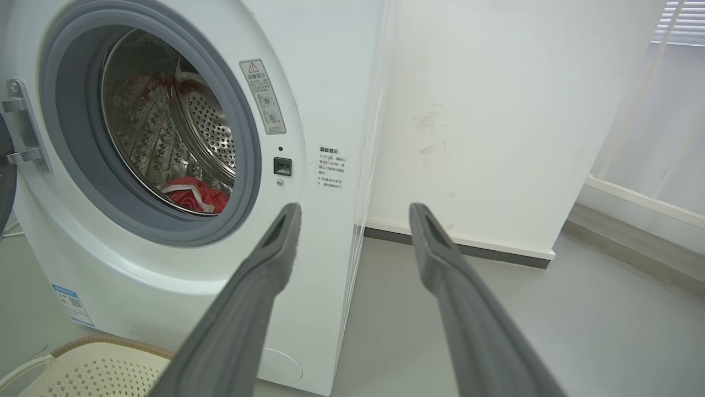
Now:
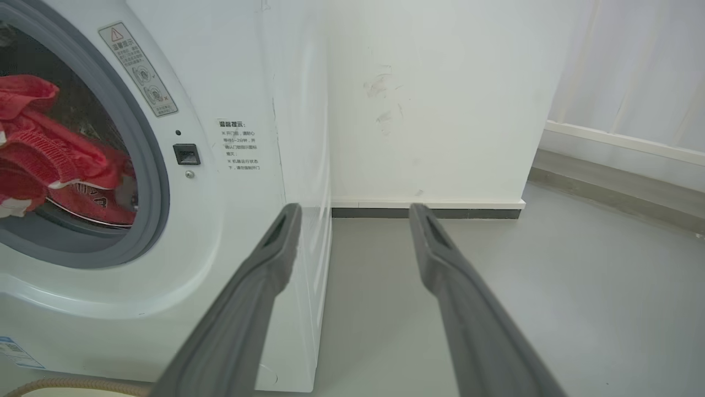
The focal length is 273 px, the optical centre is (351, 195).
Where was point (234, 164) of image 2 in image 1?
[322, 181]
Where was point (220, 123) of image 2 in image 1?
[320, 148]
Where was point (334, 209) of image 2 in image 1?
[366, 229]
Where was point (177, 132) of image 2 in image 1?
[280, 148]
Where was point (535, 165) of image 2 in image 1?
[570, 218]
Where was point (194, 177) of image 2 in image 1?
[282, 185]
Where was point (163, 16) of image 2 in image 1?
[299, 64]
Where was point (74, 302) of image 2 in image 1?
[144, 271]
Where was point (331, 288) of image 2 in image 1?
[355, 303]
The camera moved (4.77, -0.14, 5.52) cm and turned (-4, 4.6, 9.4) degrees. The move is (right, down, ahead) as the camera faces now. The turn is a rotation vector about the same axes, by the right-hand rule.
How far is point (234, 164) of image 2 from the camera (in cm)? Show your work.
In image 1: (322, 181)
Lens distortion: small
Without the rotation = (322, 181) rotated by (4, -4.6, -9.4) degrees = (296, 168)
Disparity in x = 296 − 234 = 62 px
Pixels from centre = 296 − 351 = -55 px
Depth = (focal length × move right − pixels from centre × move ahead) ÷ disparity = (273 × 4.77 − (-55) × 5.52) ÷ 62 = (1302.21 − (-303.6)) ÷ 62 = 1605.81 ÷ 62 = 25.9 cm
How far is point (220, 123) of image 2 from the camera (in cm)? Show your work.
In image 1: (320, 148)
Lens distortion: small
Without the rotation = (320, 148) rotated by (4, -4.6, -9.4) degrees = (288, 135)
Disparity in x = 288 − 220 = 68 px
Pixels from centre = 288 − 351 = -63 px
Depth = (focal length × move right − pixels from centre × move ahead) ÷ disparity = (273 × 4.77 − (-63) × 5.52) ÷ 68 = (1302.21 − (-347.76)) ÷ 68 = 1649.97 ÷ 68 = 24.3 cm
